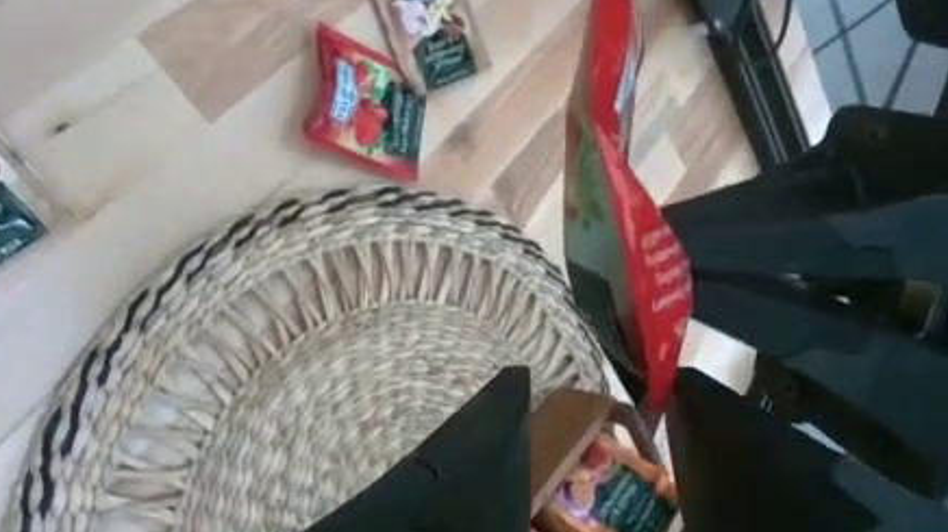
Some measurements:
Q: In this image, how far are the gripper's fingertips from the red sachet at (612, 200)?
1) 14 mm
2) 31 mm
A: 2)
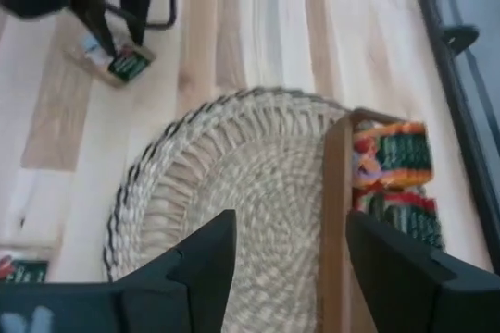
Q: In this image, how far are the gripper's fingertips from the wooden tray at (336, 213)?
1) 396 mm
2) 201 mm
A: 2)
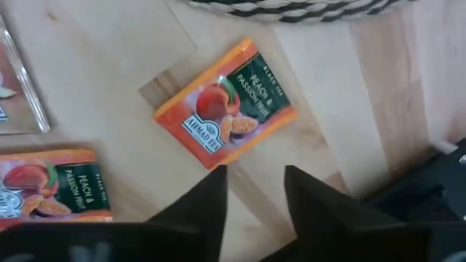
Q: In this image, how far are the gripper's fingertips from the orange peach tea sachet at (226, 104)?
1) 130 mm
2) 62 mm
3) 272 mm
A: 2)
